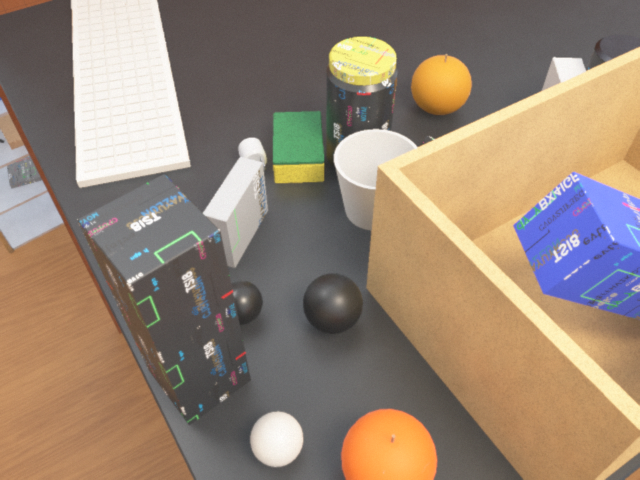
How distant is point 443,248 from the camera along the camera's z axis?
0.451 meters

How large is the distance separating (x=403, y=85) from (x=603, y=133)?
28.1 cm

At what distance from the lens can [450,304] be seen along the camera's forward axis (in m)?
0.478

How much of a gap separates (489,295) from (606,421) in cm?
10.6

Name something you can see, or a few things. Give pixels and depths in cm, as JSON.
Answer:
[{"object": "ball", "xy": [276, 439], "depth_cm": 47.5}, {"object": "keyboard", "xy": [123, 93], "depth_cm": 80.2}]

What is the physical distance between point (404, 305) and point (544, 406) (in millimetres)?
164

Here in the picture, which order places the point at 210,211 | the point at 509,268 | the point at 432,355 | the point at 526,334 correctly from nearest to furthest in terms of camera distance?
the point at 526,334, the point at 432,355, the point at 210,211, the point at 509,268

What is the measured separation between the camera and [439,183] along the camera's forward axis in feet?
1.751

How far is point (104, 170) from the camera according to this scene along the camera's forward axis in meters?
0.709

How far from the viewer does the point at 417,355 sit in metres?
0.567

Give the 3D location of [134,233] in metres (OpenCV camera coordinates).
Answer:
(-0.119, -0.004, 0.388)

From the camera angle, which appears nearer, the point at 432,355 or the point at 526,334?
the point at 526,334

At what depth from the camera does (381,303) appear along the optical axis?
23.60 inches

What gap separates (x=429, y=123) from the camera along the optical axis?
0.781 meters

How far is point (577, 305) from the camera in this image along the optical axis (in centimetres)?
59.8

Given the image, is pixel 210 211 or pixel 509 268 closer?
pixel 210 211

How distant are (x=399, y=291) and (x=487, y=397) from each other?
0.119 m

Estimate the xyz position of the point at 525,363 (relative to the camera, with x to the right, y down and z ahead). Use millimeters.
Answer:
(142, 86, 420)
